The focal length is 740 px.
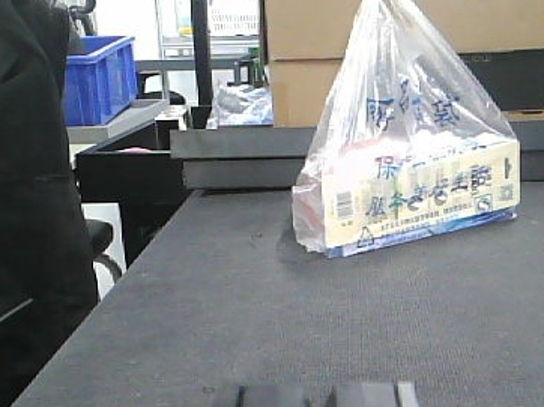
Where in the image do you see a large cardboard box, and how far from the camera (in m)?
(456, 21), 0.871 m

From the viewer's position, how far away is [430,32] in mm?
757

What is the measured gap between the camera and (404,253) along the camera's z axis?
0.679m

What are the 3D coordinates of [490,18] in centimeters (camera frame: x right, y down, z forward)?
(25.7, -21.7, 86.9)

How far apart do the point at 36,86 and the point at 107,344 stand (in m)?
0.557

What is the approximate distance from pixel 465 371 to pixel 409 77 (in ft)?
1.152

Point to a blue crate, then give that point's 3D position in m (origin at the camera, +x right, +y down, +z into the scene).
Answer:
(98,78), at (-0.349, -0.251, 1.520)

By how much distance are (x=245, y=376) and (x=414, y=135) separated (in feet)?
1.086

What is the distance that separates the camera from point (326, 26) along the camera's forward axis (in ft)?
2.878

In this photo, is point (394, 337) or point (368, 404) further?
point (394, 337)

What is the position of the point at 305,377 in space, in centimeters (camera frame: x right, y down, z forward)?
(2.2, 11.1, 47.0)

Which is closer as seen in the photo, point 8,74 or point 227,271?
point 227,271

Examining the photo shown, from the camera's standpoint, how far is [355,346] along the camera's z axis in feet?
1.666

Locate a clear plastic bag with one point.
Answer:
[404,135]

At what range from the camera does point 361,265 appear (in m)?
0.658

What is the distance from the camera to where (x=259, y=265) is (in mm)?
677

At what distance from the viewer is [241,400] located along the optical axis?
9.9 centimetres

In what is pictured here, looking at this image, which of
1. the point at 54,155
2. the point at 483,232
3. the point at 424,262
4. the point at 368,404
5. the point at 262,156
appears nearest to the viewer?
the point at 368,404

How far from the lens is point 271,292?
61.5cm

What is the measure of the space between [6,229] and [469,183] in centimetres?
59.5
